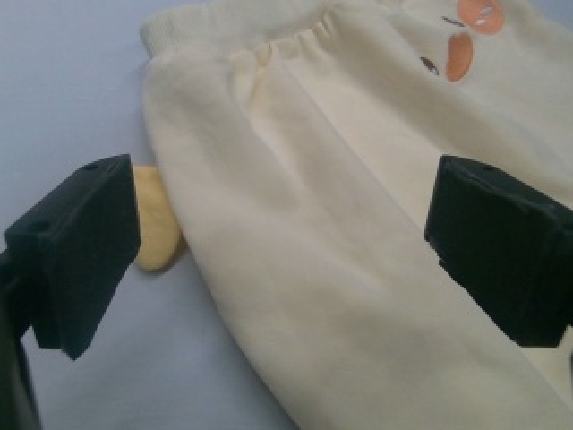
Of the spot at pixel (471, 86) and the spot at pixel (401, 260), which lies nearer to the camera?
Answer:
The spot at pixel (401, 260).
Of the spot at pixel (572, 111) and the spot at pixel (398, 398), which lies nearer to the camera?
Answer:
The spot at pixel (398, 398).
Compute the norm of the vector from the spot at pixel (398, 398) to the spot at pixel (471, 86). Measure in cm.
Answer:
17.5cm.
